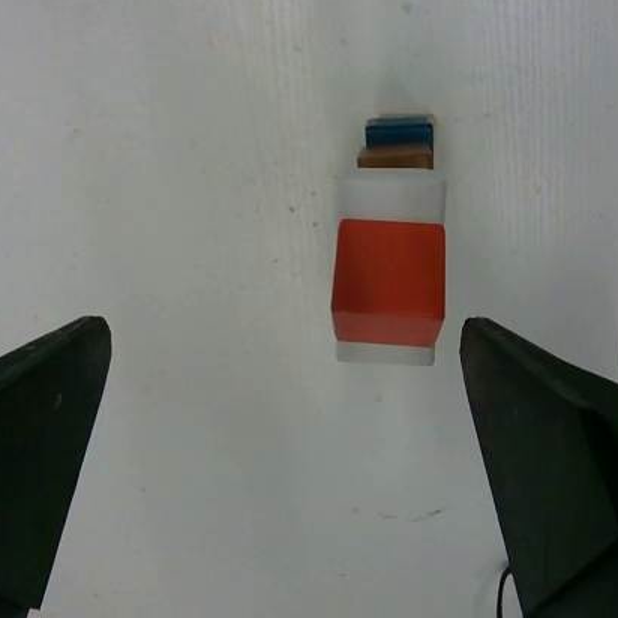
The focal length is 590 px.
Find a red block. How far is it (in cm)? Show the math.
Position in the image: (389, 264)
Edges: (386, 343), (393, 223)
Size in pixels = sqrt((393 - 386)^2 + (343 - 223)^2) = 120 px
True size: about 3.5 cm
Depth = focal length * true size / size in pixels = 590 * 3.5 / 120 = 17.2 cm
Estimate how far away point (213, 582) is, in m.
0.442
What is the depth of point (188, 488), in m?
0.415
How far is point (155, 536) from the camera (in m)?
0.434
